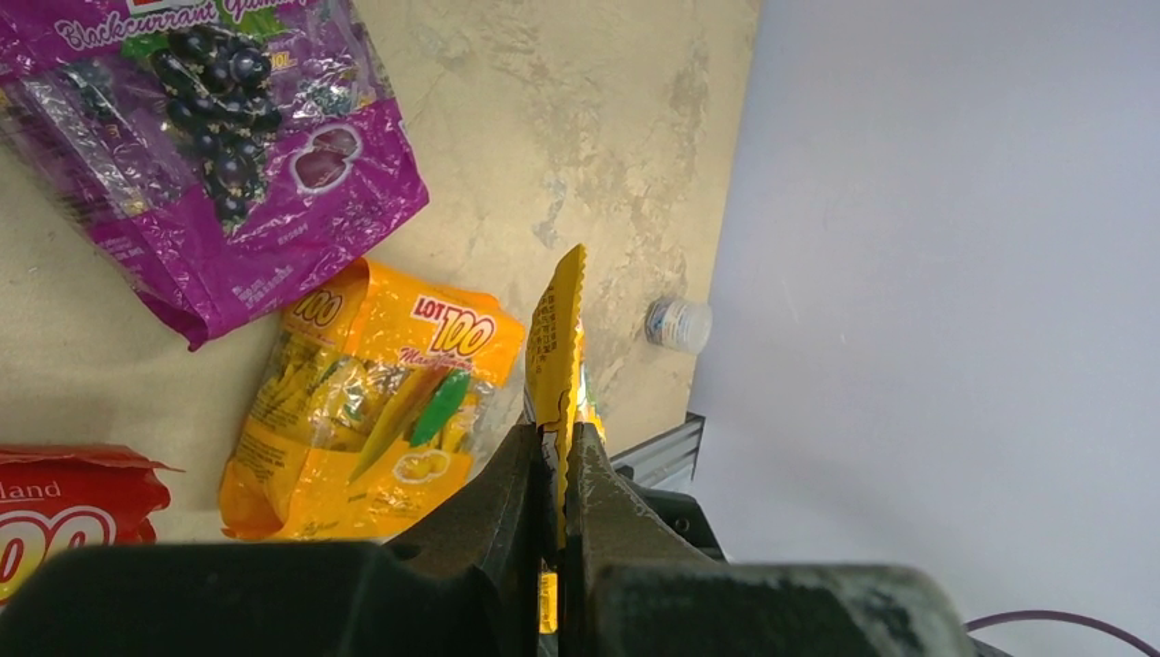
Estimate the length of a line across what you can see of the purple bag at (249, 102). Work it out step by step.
Actual size ≈ 13.9 cm
Opposite edges: (59, 195), (370, 44)
Size in pixels = √((370 − 59)² + (195 − 44)²) = 346 px
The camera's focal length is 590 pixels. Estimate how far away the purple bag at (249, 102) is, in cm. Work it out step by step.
Distance from the camera = focal length × actual size ÷ size in pixels = 590 × 13.9 ÷ 346 = 23.7 cm
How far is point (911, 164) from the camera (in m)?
0.67
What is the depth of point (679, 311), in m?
0.65
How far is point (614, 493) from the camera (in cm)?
9.5
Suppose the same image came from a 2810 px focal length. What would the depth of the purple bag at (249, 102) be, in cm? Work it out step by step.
Distance from the camera = focal length × actual size ÷ size in pixels = 2810 × 13.9 ÷ 346 = 112.9 cm
